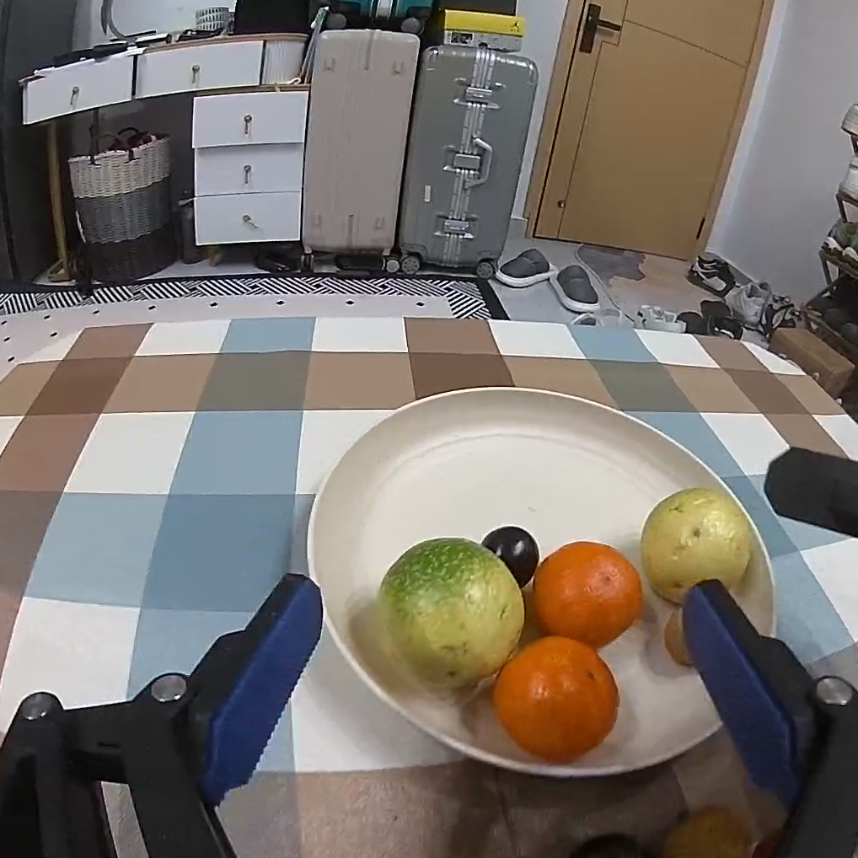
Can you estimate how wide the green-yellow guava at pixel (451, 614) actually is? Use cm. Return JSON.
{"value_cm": 5.1}

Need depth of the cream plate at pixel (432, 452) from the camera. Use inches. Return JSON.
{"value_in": 10.8}

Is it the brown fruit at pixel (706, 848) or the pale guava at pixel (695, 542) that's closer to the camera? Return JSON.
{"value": "brown fruit"}

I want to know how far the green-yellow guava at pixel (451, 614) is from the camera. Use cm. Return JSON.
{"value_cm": 15.8}

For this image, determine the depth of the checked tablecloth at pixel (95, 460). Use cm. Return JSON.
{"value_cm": 23.1}

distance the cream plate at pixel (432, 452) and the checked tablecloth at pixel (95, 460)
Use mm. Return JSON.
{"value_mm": 202}

